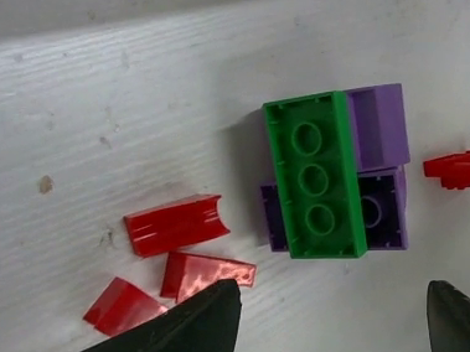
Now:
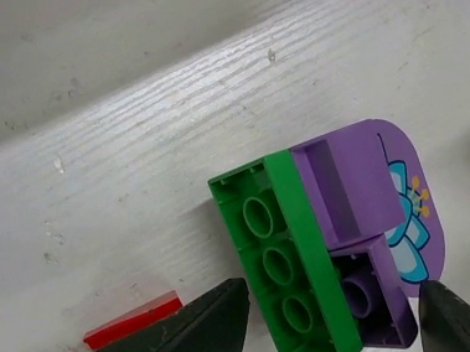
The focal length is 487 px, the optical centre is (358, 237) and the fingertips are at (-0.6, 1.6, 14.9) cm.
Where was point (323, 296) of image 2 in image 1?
[352, 205]
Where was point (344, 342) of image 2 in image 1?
[360, 243]
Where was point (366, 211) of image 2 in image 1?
[391, 148]
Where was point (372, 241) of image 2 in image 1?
[395, 169]
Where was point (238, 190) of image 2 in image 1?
[285, 116]
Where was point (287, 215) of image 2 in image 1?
[341, 139]
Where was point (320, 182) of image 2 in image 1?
[358, 121]
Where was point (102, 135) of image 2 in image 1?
[163, 46]
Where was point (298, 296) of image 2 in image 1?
[325, 205]
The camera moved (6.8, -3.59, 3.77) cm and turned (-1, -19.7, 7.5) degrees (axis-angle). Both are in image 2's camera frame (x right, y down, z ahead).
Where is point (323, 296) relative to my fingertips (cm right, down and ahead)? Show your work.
Same point in image 1: (352, 205)
Lens distortion: small
Corrected for the turn = (352, 205) rotated by (1, 19.7, -7.5) degrees = (520, 184)
Parallax in x = 520 - 323 = 197 px
Pixels from centre = 520 - 358 = 162 px
Depth = (focal length · move right - pixels from centre · move ahead) / parallax = (487 · 6.8 - 162 · 3.77) / 197 = (3311.6 - 610.74) / 197 = 2700.86 / 197 = 13.7 cm
Right of the camera = (x - centre x) · depth / focal length = (323 - 358) · 13.7 / 487 = -1.0 cm
Down from the camera = (y - centre y) · depth / focal length = (296 - 237) · 13.7 / 487 = 1.7 cm
Offset = (right, down, depth) - fingertips = (-1.0, 1.7, 13.7) - (-0.6, 1.6, 14.9) = (-0.4, 0.1, -1.2) cm
Between the fingers? yes
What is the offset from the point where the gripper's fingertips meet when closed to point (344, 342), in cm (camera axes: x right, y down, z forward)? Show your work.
Same point in image 1: (360, 243)
Lens distortion: small
Corrected for the turn = (360, 243) rotated by (1, 19.7, -7.5) degrees = (534, 223)
Parallax in x = 534 - 344 = 190 px
Pixels from centre = 534 - 358 = 176 px
Depth = (focal length · move right - pixels from centre · move ahead) / parallax = (487 · 6.8 - 176 · 3.77) / 190 = (3311.6 - 663.52) / 190 = 2648.08 / 190 = 13.9 cm
Right of the camera = (x - centre x) · depth / focal length = (344 - 358) · 13.9 / 487 = -0.4 cm
Down from the camera = (y - centre y) · depth / focal length = (342 - 237) · 13.9 / 487 = 3.0 cm
Offset = (right, down, depth) - fingertips = (-0.4, 3.0, 13.9) - (-0.6, 1.6, 14.9) = (0.2, 1.4, -1.0) cm
Between the fingers? yes
